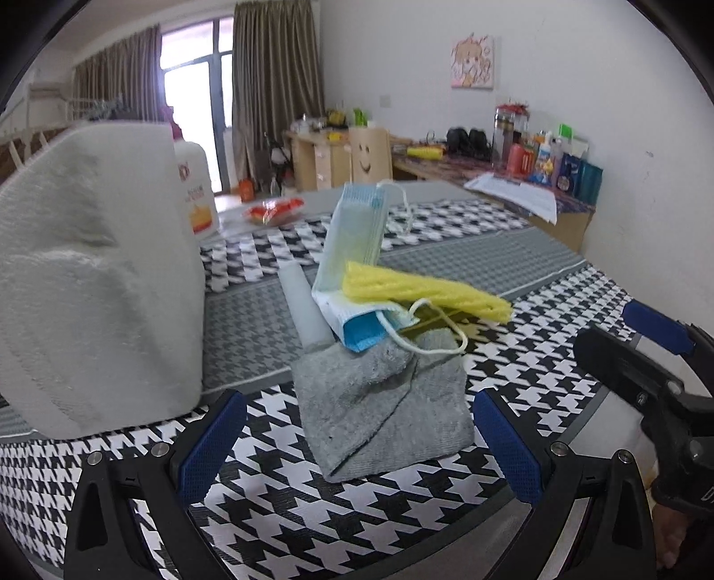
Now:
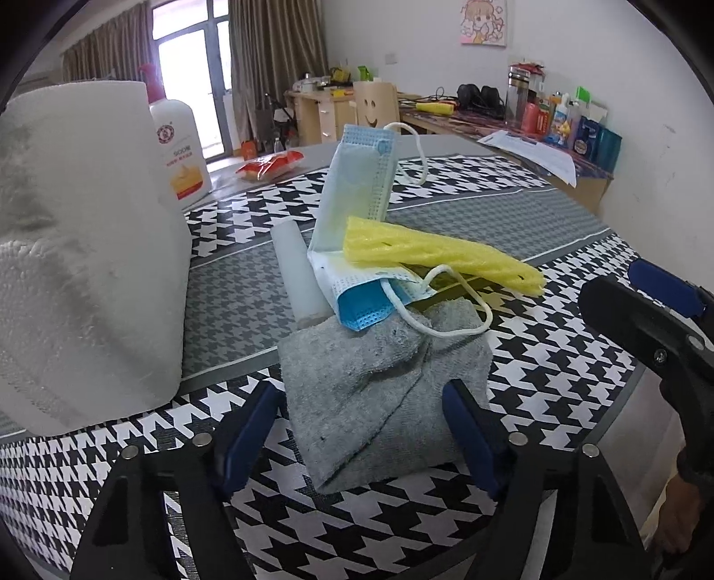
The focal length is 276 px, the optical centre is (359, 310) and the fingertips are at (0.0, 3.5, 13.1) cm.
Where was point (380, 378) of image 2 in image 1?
[376, 390]
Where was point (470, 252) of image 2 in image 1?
[446, 289]
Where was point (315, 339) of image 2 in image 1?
[324, 360]
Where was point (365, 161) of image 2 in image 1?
[361, 215]
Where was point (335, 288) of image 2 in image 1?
[340, 318]
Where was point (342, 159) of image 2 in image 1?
[342, 213]
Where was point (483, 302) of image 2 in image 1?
[461, 331]
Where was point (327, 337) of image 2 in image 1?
[334, 358]
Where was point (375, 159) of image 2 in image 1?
[369, 213]
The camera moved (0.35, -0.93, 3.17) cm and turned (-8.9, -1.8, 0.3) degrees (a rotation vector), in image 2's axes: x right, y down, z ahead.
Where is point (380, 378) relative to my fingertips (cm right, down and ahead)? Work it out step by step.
Same point in image 1: (376, 390)
Lens distortion: small
Corrected for the turn = (376, 390) rotated by (8.9, 1.8, -0.3) degrees = (384, 345)
Shift in y = 345 - 378 = -33 px
Pixels from centre = 345 - 310 = 35 px
Depth = (focal length * move down - pixels from centre * move ahead) / shift = (276 * (-0.93) - 35 * 3.17) / (-33) = (-256.68 - 110.95) / (-33) = -367.63 / (-33) = 11.1 cm
Right of the camera = (x - centre x) * depth / focal length = (380 - 359) * 11.1 / 276 = 0.8 cm
Down from the camera = (y - centre y) * depth / focal length = (378 - 310) * 11.1 / 276 = 2.7 cm
From the fingertips = (right, down, depth) - fingertips = (0.8, 2.7, 11.1) - (0.0, 3.5, 13.1) = (0.8, -0.8, -2.0) cm
Would the fingertips close on that exact spot? maybe
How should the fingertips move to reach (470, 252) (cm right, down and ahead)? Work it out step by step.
Same point in image 1: (446, 289)
Lens distortion: too large to triangulate
Depth: about 12.3 cm
Right of the camera: about 5.3 cm
Down from the camera: about -2.8 cm
From the fingertips = (right, down, depth) - fingertips = (5.3, -2.8, 12.3) - (0.0, 3.5, 13.1) = (5.3, -6.3, -0.8) cm
Would the fingertips close on that exact spot? no
